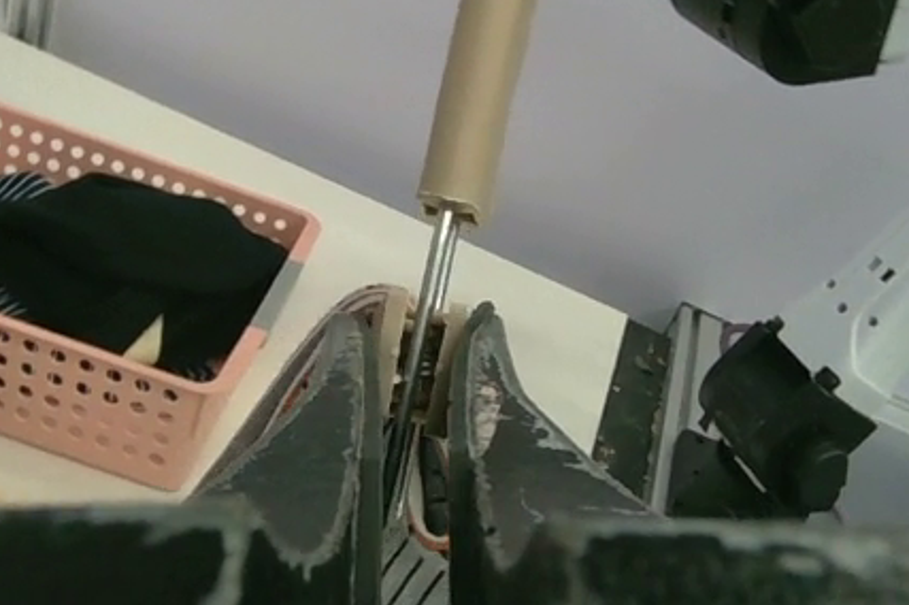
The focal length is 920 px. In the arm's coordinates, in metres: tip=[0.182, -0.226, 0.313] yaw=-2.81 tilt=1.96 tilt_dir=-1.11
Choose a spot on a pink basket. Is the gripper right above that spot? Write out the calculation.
Pink basket: at (75, 380)
Spot straight below the gripper: (421, 330)
Gap right in the picture ≈ -0.114 m
Gap up in the picture ≈ 0.249 m, ignoring height (the point only appears below the landing spot because of the viewpoint)
Picture right, in the arm's axes = (cos(yaw), sin(yaw)) = (cos(-2.81), sin(-2.81)) = (-0.946, -0.326)
Picture up, in the arm's axes = (-sin(yaw), cos(yaw)) = (0.326, -0.946)
Move = gap right × picture right + gap up × picture up = -0.114 × (-0.946, -0.326) + 0.249 × (0.326, -0.946) = (0.189, -0.198) m
Target = tip + move = (0.182, -0.226) + (0.189, -0.198) = (0.371, -0.424) m
Distance to move = √(0.189² + (-0.198)²) = 0.274 m
Lined up (within 0.02 m)? 0.274 ≥ 0.02, so no
